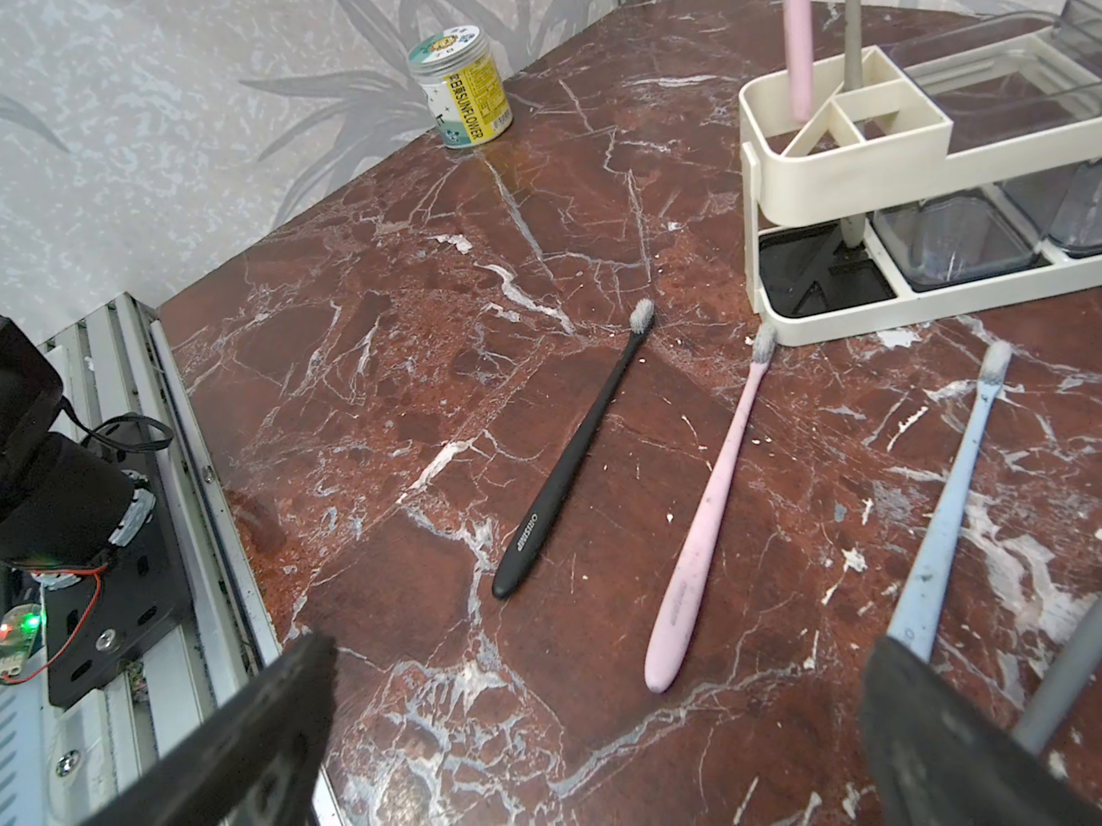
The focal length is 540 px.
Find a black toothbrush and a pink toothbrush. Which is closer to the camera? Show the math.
Black toothbrush: at (533, 531), depth ~ 27.2 cm
Pink toothbrush: at (687, 584), depth ~ 23.7 cm
Compare the depths: 23.7 < 27.2
Closer: pink toothbrush
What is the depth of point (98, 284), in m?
0.55
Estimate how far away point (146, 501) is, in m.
0.34
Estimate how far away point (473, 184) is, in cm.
52.8
